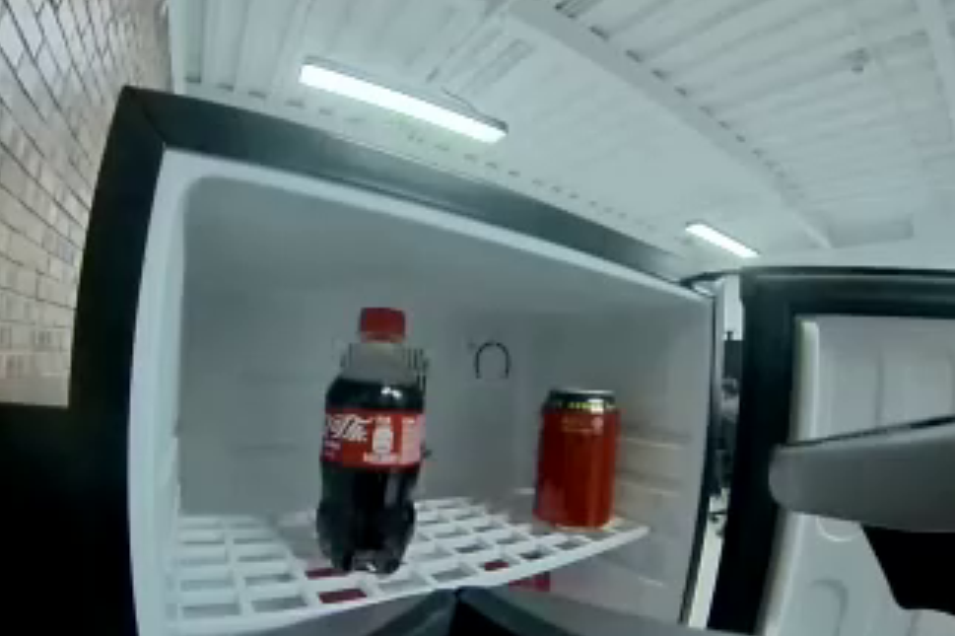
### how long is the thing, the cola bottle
~5.9 inches

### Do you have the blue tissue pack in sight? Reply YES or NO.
NO

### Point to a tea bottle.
The camera can't see the tea bottle from here.

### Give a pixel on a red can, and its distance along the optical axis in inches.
(578, 457), 13.1 inches

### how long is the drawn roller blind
I can't spot any drawn roller blind.

